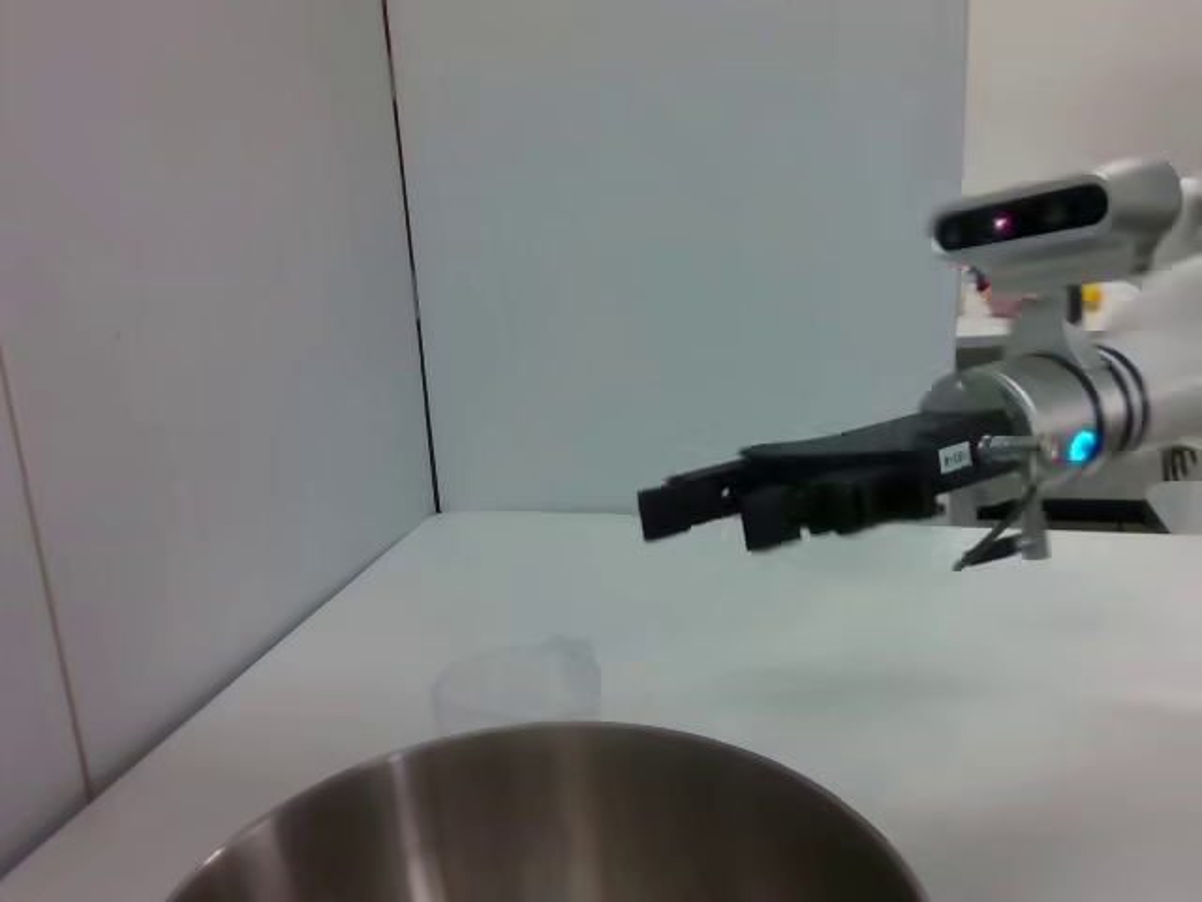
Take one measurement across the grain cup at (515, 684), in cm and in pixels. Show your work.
Real span ≈ 9.3 cm
Endpoints: (432, 693), (600, 675)
Span in pixels = √((600 − 432)² + (693 − 675)²) = 169 px
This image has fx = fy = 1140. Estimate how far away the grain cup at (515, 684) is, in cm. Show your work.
Depth = focal length × real span / span in pixels = 1140 × 9.3 / 169 = 62.7 cm
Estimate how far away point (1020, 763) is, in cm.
52.9
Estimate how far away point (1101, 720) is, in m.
0.560
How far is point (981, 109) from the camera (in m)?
2.379
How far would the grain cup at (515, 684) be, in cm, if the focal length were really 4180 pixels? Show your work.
Depth = focal length × real span / span in pixels = 4180 × 9.3 / 169 = 230.0 cm
